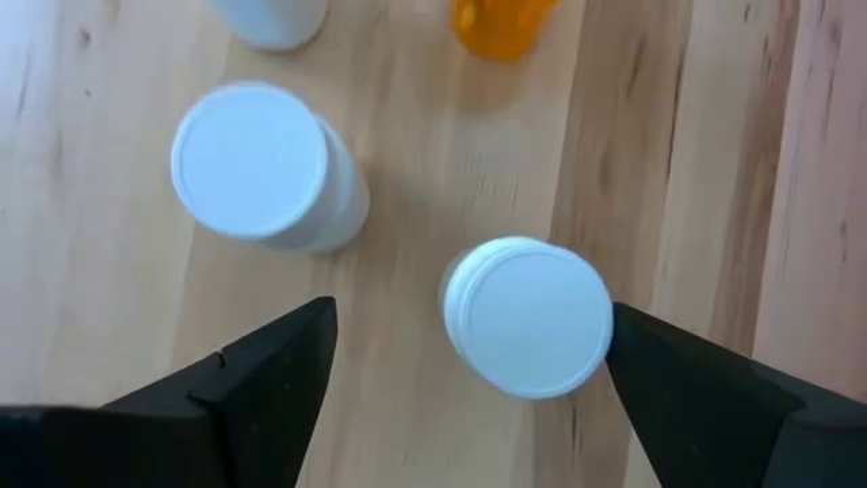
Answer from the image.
fingertip centering move for the orange-bodied bottle at 497,26 ... 1.1 cm to the right; 7.7 cm up
axial distance tip to the orange-bodied bottle at 497,26 ... 7.5 cm
lateral gap from the gripper to the white bottle at 275,25 ... 6.6 cm to the left
the white bottle at 275,25 vert. offset from the tool axis, wrist cam ... 7.7 cm up
sensor-to-white bottle at 275,25 distance ... 15.0 cm
